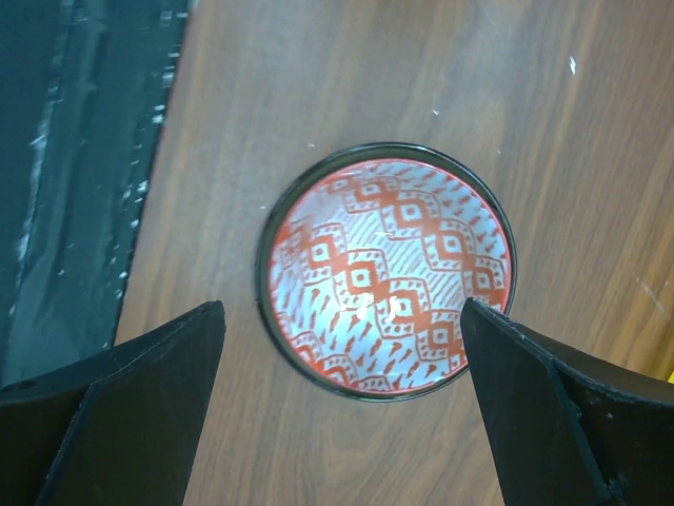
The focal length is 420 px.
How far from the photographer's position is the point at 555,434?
0.270 ft

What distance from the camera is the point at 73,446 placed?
0.067 meters

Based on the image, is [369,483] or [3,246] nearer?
[3,246]

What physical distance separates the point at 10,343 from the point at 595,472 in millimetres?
322

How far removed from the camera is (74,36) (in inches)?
9.20

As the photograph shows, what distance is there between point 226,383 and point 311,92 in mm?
196

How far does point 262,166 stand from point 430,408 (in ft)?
0.648

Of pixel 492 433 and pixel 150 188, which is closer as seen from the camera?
pixel 492 433

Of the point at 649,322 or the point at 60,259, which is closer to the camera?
the point at 60,259

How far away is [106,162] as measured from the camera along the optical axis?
0.248m

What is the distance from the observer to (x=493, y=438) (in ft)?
0.383

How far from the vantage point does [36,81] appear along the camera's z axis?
9.29 inches

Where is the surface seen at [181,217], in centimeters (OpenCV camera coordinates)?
(-10.2, -2.6, 25.9)

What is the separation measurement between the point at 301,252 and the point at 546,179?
16.3cm

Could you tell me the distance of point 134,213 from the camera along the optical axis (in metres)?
0.255

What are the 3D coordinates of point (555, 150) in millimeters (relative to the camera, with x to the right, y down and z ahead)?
(133, -69, 260)

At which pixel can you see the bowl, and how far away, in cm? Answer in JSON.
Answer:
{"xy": [342, 312], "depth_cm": 24.4}

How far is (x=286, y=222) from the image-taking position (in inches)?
7.69
